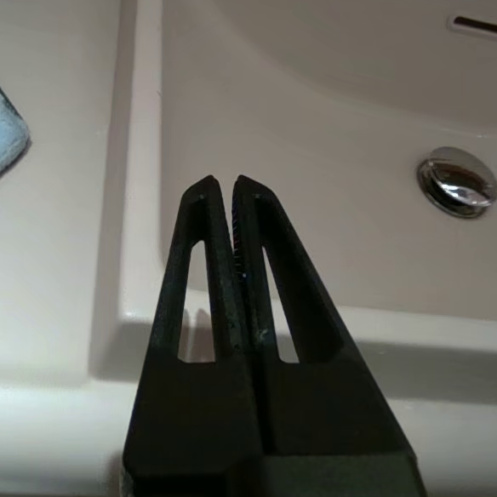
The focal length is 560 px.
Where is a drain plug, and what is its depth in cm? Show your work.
Location: (459, 184)
Opposite edges: (427, 156), (486, 208)
Apparent size = √((486 - 427)² + (208 - 156)²) = 79 px
True size ≈ 6.3 cm
Distance = focal length × true size / apparent size = 560 × 6.3 / 79 = 44.7 cm
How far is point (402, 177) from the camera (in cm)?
45.8
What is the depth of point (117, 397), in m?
0.24
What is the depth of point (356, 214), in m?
0.41
